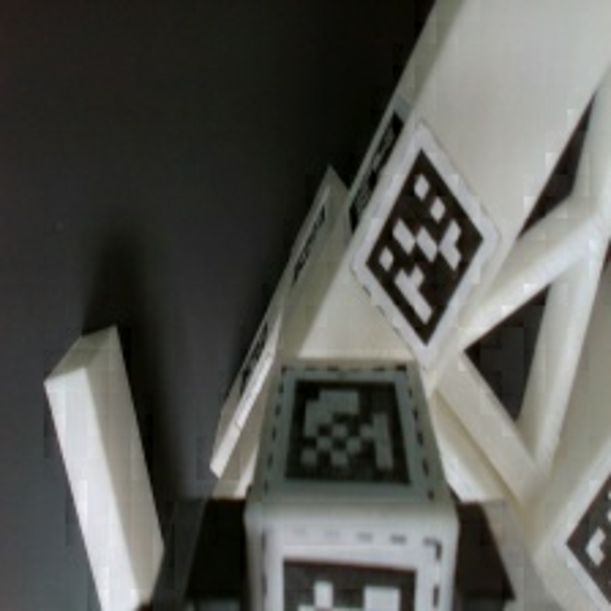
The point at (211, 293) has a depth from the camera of 218 mm.
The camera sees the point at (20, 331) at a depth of 225 mm.
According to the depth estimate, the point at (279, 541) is 68 mm from the camera.
